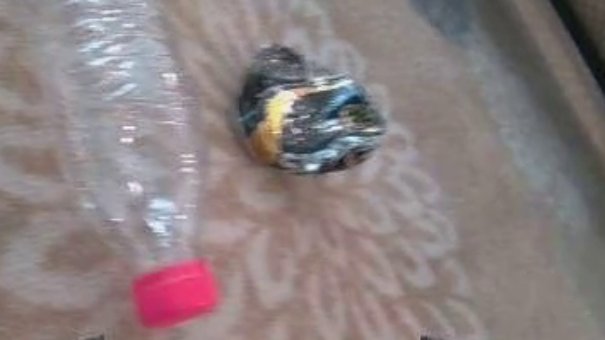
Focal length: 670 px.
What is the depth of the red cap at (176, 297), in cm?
25.1
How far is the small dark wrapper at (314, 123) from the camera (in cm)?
40.2
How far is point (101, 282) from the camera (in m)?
0.273
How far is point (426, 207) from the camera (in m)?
0.557
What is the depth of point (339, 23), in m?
0.594
